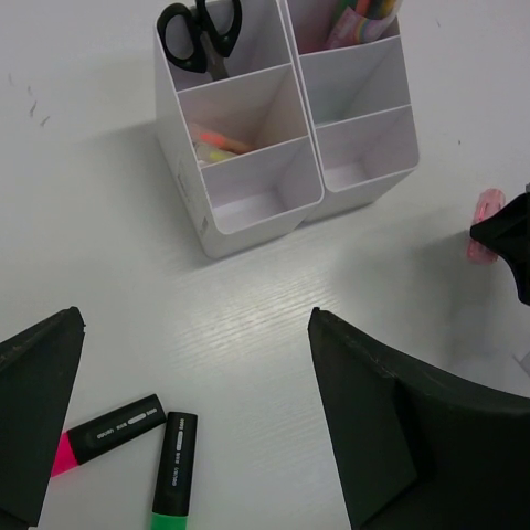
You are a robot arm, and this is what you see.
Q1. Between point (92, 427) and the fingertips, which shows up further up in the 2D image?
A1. the fingertips

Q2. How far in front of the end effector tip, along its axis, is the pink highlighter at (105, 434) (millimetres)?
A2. 31 mm

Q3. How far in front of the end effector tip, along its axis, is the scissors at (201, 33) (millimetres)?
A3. 244 mm

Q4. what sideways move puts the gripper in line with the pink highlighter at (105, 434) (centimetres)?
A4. 7.6 cm left

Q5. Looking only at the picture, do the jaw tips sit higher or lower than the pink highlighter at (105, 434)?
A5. higher

